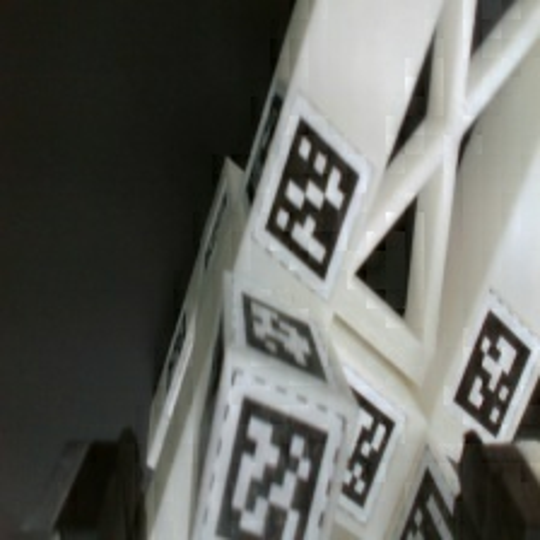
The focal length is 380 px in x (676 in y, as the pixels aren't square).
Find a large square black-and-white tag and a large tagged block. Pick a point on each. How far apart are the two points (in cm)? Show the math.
Large square black-and-white tag: pixel (317, 182), depth ≈ 10.3 cm
Large tagged block: pixel (283, 411), depth ≈ 7.9 cm
Difference in the image plane ≈ 3.1 cm
Depth difference = 10.3 − 7.9 = 2.4 cm
Distance = √(difference in the image plane² + depth difference²) = √(3.1² + 2.4²) = 3.9 cm
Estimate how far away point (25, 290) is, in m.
0.193
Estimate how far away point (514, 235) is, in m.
0.116
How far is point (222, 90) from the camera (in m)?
0.190
